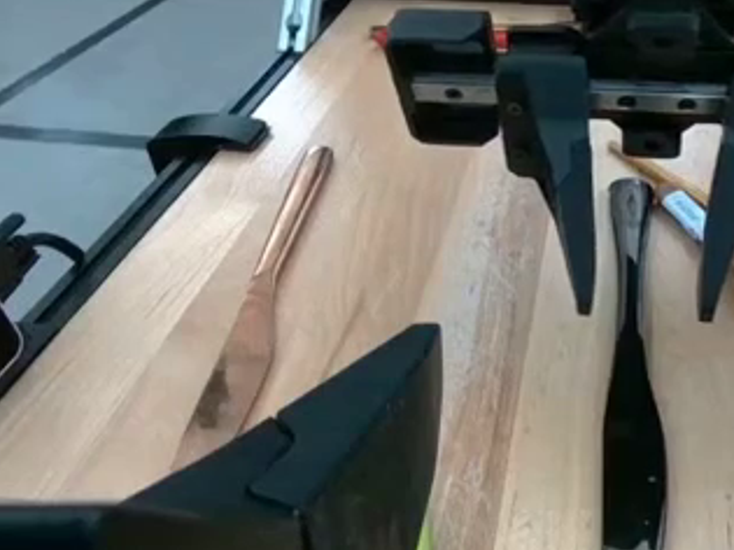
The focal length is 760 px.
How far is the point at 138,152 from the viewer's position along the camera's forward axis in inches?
84.92

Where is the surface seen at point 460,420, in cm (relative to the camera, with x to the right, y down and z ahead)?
(3.3, 5.0, 26.4)

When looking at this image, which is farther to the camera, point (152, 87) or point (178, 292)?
point (152, 87)

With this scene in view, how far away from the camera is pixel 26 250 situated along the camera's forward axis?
33.2 centimetres

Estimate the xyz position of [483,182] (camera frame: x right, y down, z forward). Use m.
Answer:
(0.060, -0.047, 0.378)

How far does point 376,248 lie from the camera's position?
1.133 feet

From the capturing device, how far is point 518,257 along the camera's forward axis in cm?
32.8

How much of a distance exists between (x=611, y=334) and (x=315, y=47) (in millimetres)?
332

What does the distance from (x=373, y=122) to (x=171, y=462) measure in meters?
0.235

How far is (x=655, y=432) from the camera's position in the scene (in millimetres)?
246

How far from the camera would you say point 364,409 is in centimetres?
7.9

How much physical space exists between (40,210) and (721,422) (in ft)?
6.410

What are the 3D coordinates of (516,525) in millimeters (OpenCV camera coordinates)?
(46, 76, 230)

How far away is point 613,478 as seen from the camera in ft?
0.772

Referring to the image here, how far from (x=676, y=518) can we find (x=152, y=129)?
86.78 inches

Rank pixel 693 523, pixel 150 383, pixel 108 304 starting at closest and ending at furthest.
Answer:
pixel 693 523, pixel 150 383, pixel 108 304

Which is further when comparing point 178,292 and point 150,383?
point 178,292

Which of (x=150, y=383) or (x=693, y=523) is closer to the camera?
(x=693, y=523)

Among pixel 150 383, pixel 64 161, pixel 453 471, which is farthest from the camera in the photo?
pixel 64 161

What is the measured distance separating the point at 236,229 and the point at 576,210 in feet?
0.636

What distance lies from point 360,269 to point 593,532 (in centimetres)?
15.5

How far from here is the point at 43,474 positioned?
27.4 centimetres

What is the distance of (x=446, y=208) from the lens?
363 mm
